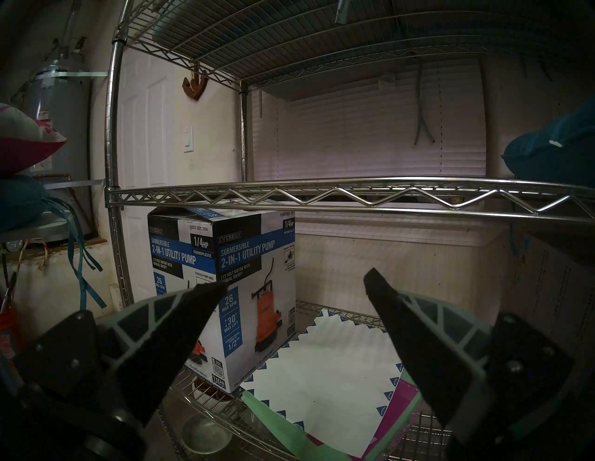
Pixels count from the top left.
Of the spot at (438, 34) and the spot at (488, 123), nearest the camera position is the spot at (438, 34).
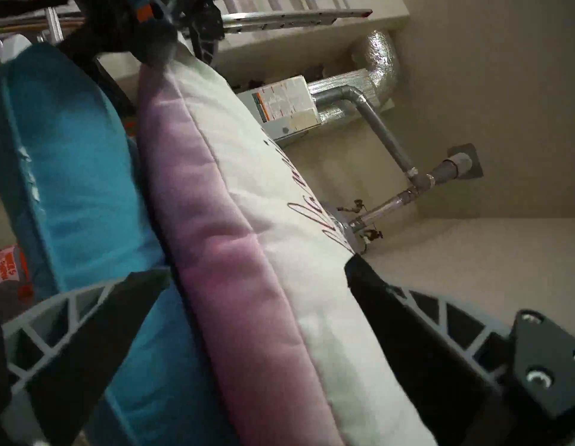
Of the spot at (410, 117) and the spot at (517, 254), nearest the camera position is the spot at (517, 254).
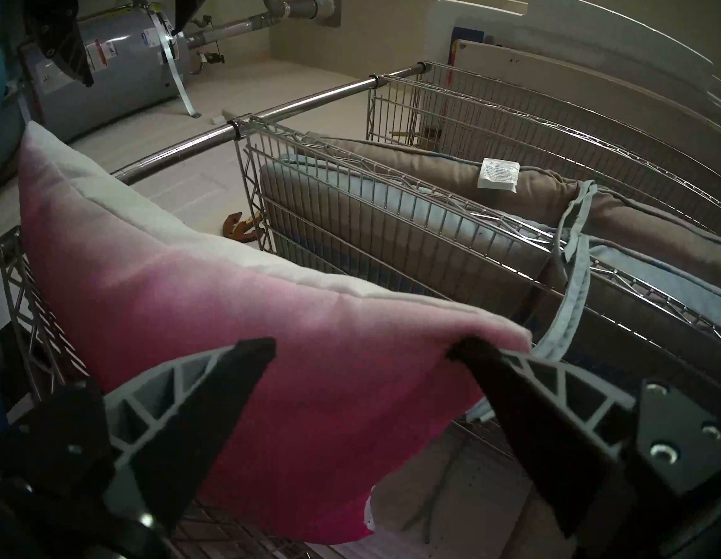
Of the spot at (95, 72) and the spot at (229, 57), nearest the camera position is the spot at (95, 72).
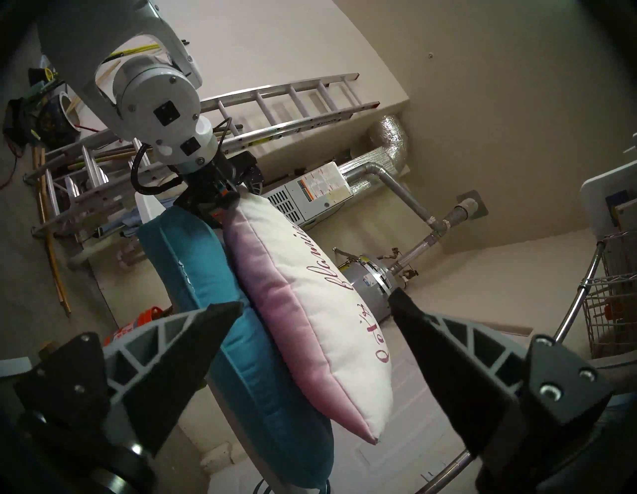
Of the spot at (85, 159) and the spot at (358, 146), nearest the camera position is the spot at (85, 159).
